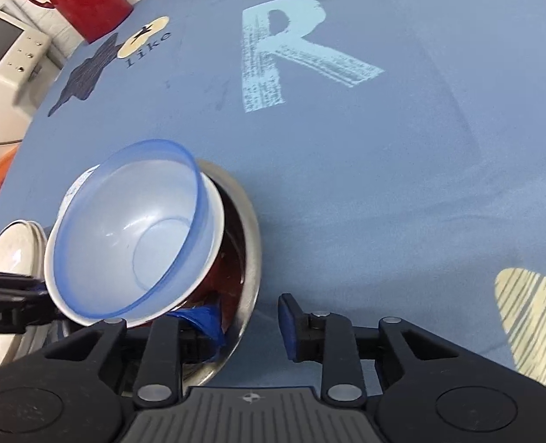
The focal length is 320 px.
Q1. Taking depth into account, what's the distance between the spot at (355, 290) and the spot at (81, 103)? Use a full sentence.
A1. The actual distance between the spot at (355, 290) and the spot at (81, 103) is close to 48.2 cm.

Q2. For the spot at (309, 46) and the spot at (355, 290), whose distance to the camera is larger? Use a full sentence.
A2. Of the spot at (309, 46) and the spot at (355, 290), the one farther from the camera is the spot at (309, 46).

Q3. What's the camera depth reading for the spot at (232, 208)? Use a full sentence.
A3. The depth of the spot at (232, 208) is 14.4 cm.

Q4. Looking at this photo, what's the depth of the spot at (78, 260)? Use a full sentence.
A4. The scene depth at the spot at (78, 260) is 15.0 cm.

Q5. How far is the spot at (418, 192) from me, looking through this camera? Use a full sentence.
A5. As far as I can tell, the spot at (418, 192) is 17.4 cm from the camera.

